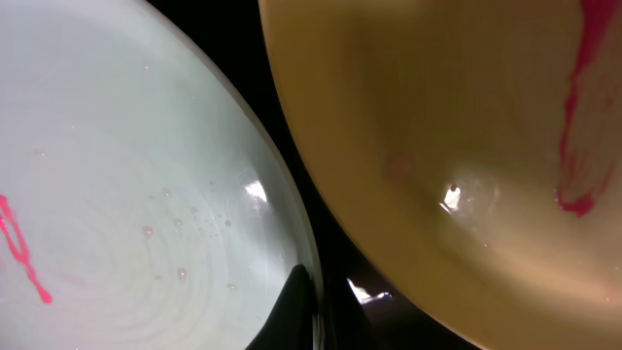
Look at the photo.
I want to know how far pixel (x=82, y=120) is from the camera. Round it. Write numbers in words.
Nine centimetres.
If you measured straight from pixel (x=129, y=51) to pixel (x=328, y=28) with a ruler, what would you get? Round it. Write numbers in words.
Five centimetres.
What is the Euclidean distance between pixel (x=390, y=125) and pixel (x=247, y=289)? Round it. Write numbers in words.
Seven centimetres.
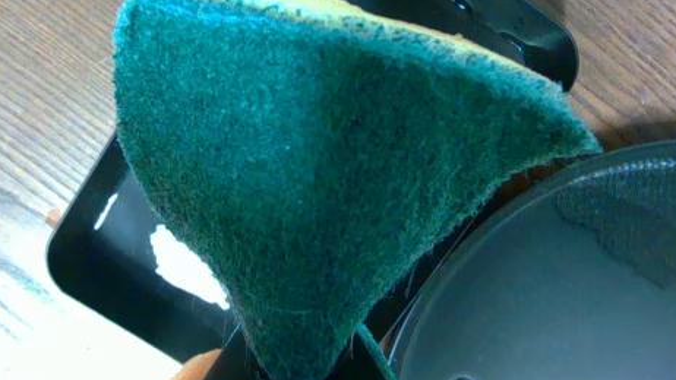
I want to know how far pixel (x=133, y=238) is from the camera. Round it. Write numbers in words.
Thirty centimetres.
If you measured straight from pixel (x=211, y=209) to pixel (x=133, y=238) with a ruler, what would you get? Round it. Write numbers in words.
Twenty-six centimetres.
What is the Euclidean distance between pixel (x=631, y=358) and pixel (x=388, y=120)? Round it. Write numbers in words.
Thirty-six centimetres.
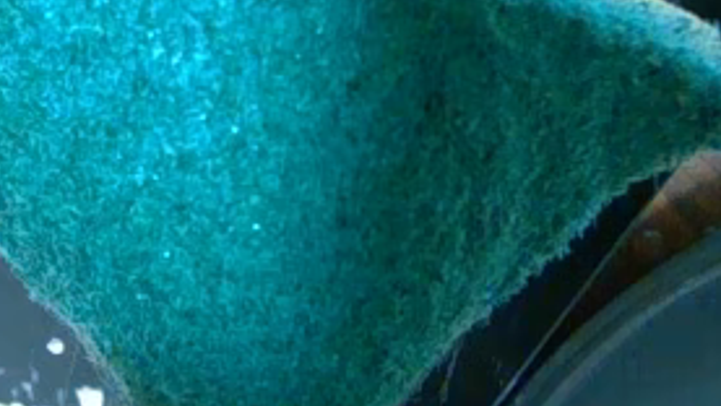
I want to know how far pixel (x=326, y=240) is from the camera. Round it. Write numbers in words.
Six centimetres.
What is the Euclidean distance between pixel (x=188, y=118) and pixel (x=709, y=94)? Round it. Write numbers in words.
Four centimetres.
